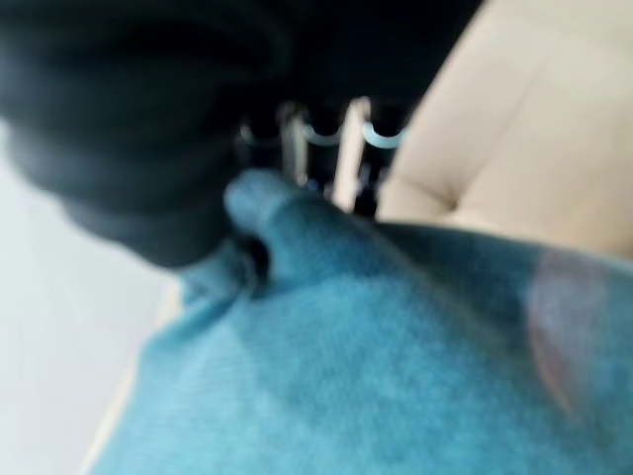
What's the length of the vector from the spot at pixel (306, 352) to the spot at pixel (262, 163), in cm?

~6.7 cm

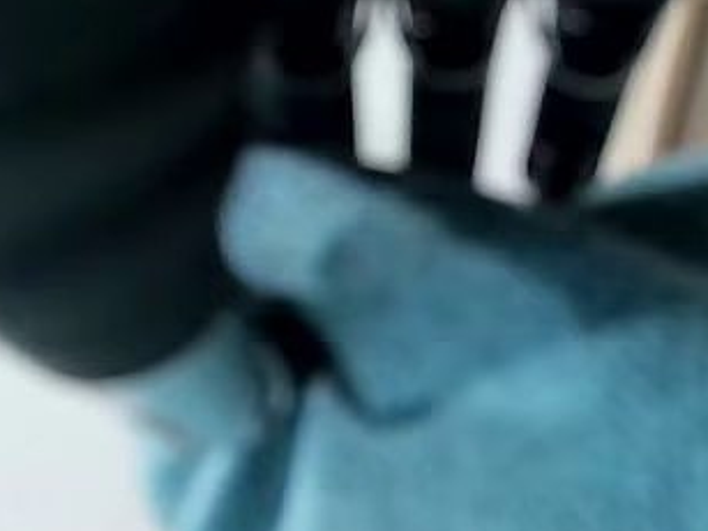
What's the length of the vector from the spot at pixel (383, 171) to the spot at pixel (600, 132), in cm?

~3.6 cm

